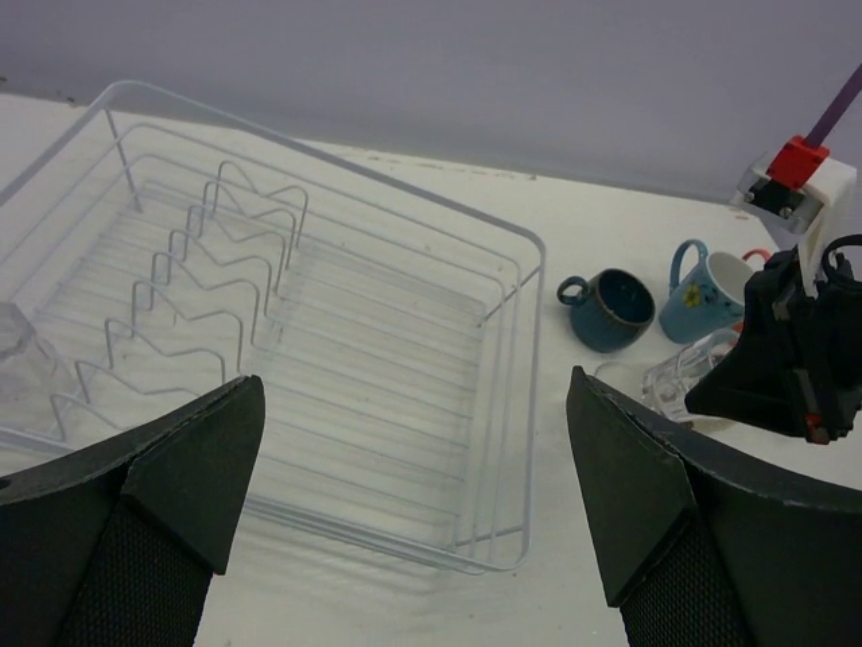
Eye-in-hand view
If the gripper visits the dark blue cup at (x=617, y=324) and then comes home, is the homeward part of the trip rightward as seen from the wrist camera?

No.

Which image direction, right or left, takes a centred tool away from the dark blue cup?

Left.

